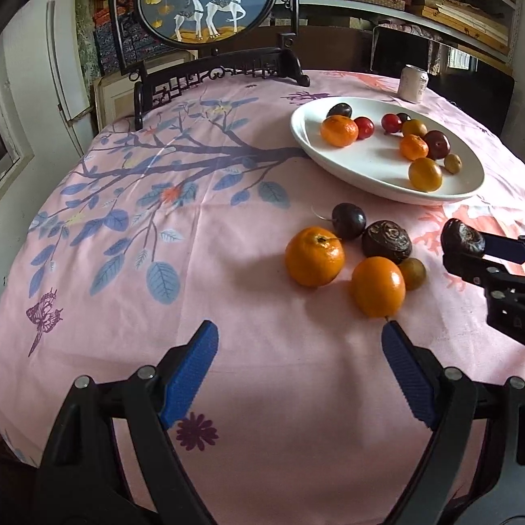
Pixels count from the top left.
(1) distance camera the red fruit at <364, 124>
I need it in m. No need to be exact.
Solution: From the viewpoint of this photo, the red fruit at <364, 124> is 0.28m away.
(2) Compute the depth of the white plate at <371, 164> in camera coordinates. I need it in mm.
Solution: The distance from the camera to the white plate at <371, 164> is 260mm.
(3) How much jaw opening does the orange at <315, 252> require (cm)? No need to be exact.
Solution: The orange at <315, 252> measures 4cm across.
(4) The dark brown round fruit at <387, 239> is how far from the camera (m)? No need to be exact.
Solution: In this image, the depth of the dark brown round fruit at <387, 239> is roughly 0.18m.
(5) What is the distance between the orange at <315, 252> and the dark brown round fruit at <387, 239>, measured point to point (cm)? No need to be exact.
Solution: The 3D distance between the orange at <315, 252> and the dark brown round fruit at <387, 239> comes to 6cm.
